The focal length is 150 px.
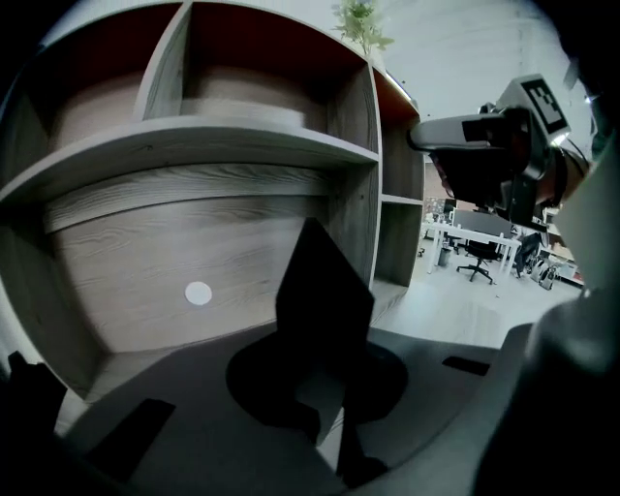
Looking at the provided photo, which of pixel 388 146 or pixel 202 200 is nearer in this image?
pixel 202 200

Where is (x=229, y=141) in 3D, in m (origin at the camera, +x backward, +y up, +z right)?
(-0.149, 0.135, -0.104)

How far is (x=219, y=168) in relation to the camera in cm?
22.0

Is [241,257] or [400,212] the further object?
[400,212]

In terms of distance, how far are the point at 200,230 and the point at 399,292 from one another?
62.1 cm

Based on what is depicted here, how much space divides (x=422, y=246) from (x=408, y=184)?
14.343ft

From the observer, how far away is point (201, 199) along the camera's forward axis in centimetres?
21.8

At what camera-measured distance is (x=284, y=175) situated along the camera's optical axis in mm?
289

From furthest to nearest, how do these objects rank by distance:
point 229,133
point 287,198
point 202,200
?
point 287,198 → point 202,200 → point 229,133

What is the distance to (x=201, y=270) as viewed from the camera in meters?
0.24

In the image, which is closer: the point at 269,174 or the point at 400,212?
the point at 269,174

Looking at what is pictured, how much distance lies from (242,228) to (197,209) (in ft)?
0.30

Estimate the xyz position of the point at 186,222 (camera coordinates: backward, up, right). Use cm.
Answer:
(-21.3, 4.5, -22.1)

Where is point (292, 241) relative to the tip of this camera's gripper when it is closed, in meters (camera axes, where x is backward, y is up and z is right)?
(-0.233, 0.067, -0.052)

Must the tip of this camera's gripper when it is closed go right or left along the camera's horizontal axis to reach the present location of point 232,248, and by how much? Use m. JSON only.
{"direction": "left", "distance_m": 0.163}

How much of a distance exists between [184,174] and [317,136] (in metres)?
0.23

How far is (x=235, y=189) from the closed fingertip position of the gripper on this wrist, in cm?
26.1

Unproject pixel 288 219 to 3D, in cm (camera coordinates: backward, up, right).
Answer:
(-32.5, 6.4, -5.1)

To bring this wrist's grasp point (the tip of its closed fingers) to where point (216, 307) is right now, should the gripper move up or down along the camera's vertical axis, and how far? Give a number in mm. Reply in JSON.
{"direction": "down", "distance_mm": 76}

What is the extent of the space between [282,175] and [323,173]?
10.9 centimetres

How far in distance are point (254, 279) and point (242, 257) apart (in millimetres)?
58

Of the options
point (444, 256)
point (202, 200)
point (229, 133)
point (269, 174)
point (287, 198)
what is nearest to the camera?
point (229, 133)

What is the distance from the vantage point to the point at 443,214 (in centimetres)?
222.9

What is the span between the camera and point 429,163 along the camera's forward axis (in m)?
4.16

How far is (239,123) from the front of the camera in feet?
0.39

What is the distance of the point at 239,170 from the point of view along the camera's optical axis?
0.24 m

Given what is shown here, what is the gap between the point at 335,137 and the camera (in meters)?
0.30
